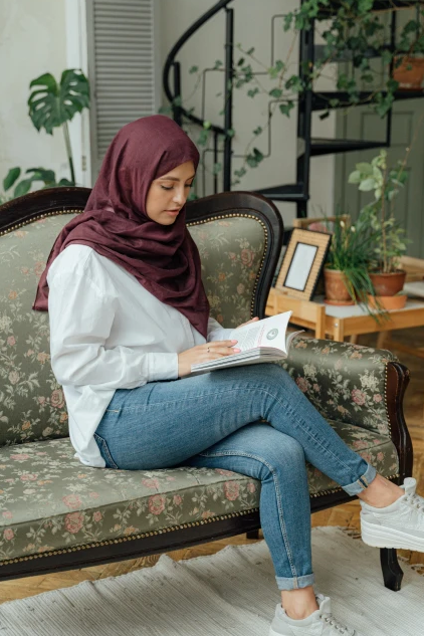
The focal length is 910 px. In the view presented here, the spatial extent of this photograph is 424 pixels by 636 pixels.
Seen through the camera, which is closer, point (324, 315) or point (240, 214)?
point (240, 214)

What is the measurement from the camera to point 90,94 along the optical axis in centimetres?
452

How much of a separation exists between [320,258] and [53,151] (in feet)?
6.00

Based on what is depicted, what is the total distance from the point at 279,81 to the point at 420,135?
1.37 metres

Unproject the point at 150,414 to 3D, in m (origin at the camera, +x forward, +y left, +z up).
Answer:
(2.11, 0.14, -0.22)

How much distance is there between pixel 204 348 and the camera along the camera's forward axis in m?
2.20

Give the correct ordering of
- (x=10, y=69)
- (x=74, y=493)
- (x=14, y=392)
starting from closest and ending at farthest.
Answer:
(x=74, y=493), (x=14, y=392), (x=10, y=69)

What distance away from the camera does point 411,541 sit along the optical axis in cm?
224

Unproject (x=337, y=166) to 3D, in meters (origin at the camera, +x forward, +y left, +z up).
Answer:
(5.75, -0.79, 0.95)

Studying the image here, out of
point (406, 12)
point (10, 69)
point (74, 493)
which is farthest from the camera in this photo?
point (406, 12)

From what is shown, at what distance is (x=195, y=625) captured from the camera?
229 cm

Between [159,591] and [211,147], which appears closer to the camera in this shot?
[159,591]

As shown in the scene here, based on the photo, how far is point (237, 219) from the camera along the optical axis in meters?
2.73

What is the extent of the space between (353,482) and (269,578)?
0.49 metres

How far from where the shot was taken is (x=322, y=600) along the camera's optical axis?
2116 millimetres

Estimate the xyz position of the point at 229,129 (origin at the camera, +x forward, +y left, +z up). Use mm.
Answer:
(4703, -91, 968)

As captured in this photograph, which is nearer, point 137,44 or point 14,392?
point 14,392

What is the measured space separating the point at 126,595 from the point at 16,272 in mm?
908

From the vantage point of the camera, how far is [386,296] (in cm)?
364

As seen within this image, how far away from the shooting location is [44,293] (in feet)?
7.70

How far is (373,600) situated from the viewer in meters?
2.41

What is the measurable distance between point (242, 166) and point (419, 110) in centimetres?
150

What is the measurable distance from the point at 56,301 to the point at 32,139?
2.78 meters
